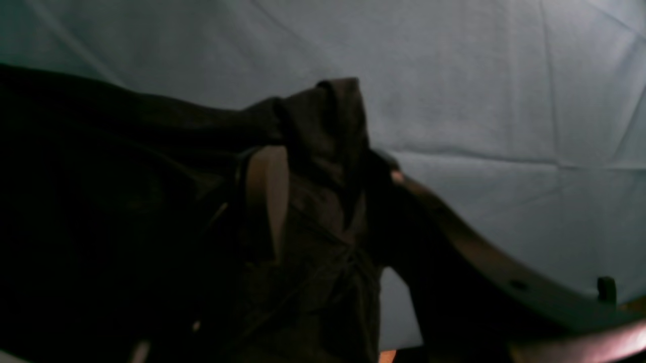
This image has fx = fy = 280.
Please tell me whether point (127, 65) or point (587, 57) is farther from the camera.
point (587, 57)
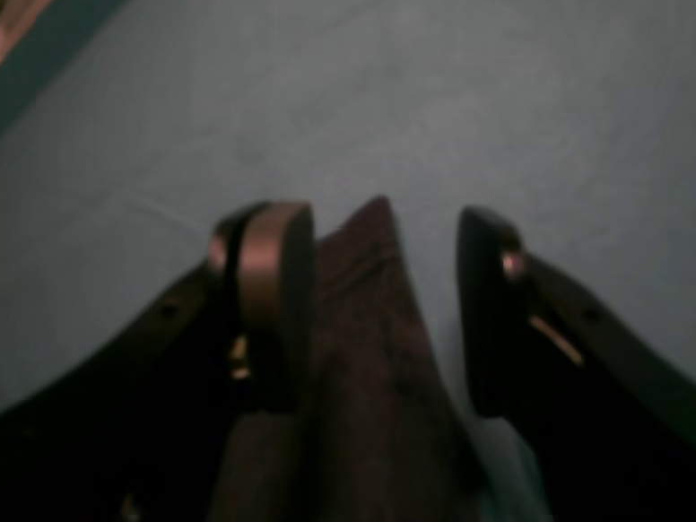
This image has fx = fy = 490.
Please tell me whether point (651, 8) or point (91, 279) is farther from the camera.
point (91, 279)
